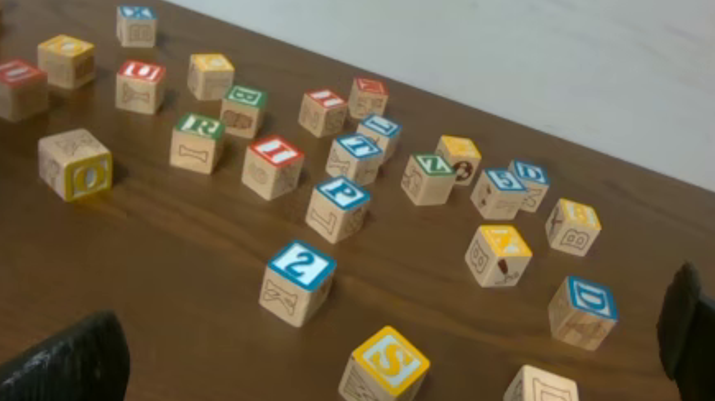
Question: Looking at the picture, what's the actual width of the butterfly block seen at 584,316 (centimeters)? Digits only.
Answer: 4.0

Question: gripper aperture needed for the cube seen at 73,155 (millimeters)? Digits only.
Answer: 43

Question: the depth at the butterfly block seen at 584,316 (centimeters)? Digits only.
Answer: 33.2

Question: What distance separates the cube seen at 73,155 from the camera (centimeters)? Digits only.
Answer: 31.7

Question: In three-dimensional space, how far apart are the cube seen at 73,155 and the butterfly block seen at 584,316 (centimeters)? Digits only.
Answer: 32.7

